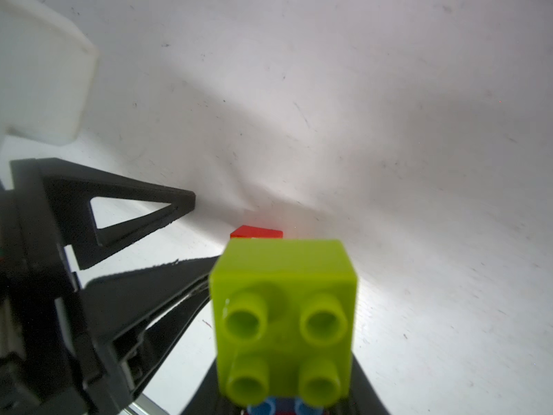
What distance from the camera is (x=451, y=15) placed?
4.47 inches

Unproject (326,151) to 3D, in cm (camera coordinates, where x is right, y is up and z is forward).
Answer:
(3.0, 3.2, 14.1)

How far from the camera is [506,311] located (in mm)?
134

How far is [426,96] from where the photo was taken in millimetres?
123

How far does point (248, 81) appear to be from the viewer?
0.473 feet

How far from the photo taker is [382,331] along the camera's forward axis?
15.7cm

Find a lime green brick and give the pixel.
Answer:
(284,312)

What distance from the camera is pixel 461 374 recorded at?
0.149 meters

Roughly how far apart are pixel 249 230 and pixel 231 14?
124mm

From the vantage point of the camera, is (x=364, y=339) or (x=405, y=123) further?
(x=364, y=339)

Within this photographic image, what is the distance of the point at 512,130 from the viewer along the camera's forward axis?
0.117 meters

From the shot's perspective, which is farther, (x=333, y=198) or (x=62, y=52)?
(x=333, y=198)

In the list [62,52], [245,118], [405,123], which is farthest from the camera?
[245,118]

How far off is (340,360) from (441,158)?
0.388ft

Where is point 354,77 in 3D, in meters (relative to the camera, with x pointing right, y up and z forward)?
(0.044, 0.068, 0.129)

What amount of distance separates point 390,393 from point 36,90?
0.240 meters

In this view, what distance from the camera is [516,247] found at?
0.127 m

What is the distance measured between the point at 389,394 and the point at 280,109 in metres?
0.198
